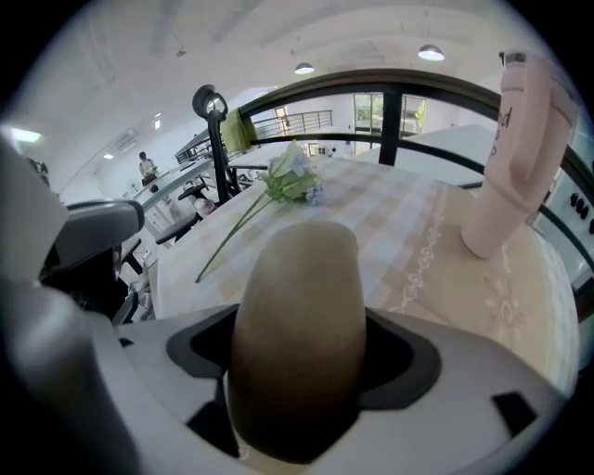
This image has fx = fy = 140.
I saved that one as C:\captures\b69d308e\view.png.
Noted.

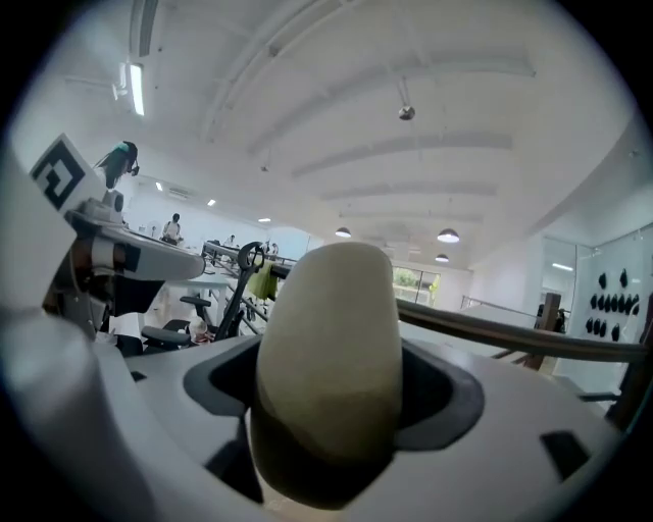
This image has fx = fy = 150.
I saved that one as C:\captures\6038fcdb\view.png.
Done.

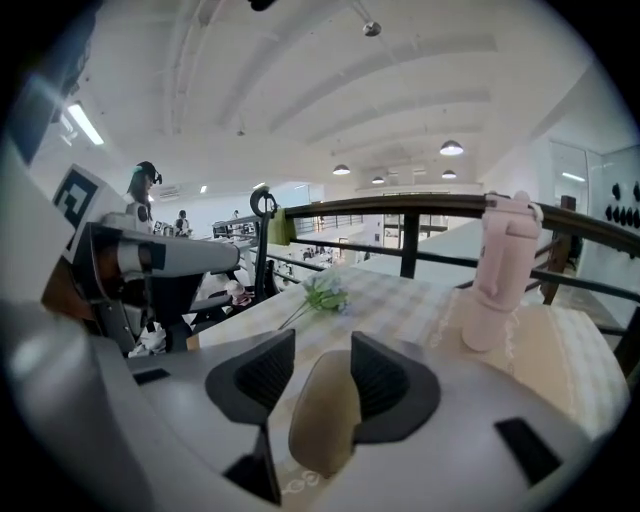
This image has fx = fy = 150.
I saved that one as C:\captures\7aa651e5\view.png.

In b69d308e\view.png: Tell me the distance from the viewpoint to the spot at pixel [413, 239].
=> 0.17 metres
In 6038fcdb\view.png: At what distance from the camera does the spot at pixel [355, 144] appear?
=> 2.74 metres
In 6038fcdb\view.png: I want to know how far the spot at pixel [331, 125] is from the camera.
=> 2.37 metres
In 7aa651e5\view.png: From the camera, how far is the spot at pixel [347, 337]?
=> 0.28 metres
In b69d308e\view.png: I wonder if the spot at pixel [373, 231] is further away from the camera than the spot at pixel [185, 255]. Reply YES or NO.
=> NO
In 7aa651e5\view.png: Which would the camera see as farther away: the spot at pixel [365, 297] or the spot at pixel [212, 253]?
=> The spot at pixel [365, 297]
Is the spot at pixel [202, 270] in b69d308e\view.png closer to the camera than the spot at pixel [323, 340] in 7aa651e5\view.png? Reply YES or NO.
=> YES
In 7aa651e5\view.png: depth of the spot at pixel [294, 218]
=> 1.00 metres
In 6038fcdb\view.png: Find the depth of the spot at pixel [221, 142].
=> 2.77 metres
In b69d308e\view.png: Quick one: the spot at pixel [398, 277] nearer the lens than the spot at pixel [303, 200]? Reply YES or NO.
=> YES
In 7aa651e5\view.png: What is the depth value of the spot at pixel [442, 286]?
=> 0.40 metres
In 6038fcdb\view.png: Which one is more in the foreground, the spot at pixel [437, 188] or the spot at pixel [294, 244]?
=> The spot at pixel [437, 188]
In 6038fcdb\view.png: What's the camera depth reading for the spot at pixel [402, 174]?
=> 3.24 metres
